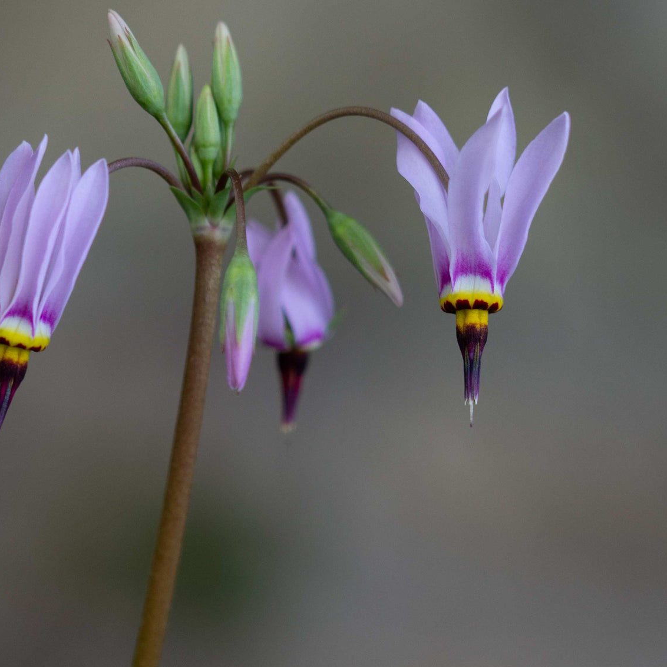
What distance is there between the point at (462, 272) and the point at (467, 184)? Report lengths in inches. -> 0.3 inches
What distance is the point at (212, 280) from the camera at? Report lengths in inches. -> 3.7 inches
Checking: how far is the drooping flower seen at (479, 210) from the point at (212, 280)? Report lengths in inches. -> 0.9 inches
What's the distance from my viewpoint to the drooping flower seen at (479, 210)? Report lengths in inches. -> 3.4 inches
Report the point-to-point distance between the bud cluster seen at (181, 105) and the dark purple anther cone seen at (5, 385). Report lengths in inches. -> 1.1 inches
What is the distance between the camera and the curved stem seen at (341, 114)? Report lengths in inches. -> 3.7 inches
